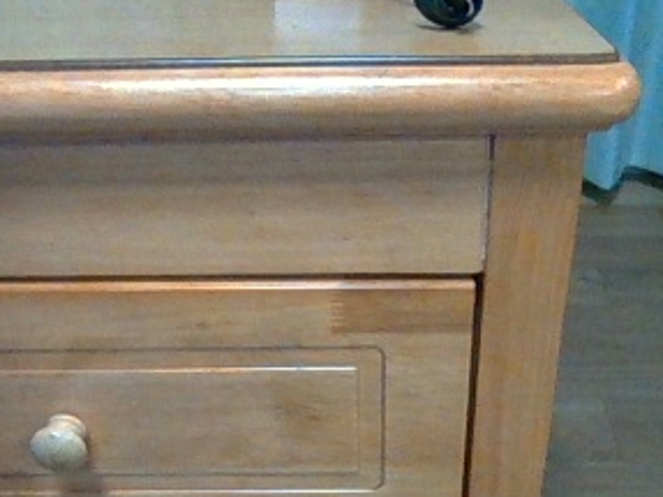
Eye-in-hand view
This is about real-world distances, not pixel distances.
[request] Length of the straight line joining pixel column 123, row 454 and pixel column 495, row 329? Reply in plain English.
[reply] In the real scene, pixel column 123, row 454 and pixel column 495, row 329 are separated by 183 mm, point to point.
[request] Estimate the distance from the camera to the wooden cabinet located at column 523, row 373. Reply in plain English.
[reply] From the lens, the wooden cabinet located at column 523, row 373 is about 408 mm away.
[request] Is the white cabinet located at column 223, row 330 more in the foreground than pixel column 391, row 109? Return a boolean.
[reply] I can't see the white cabinet here.
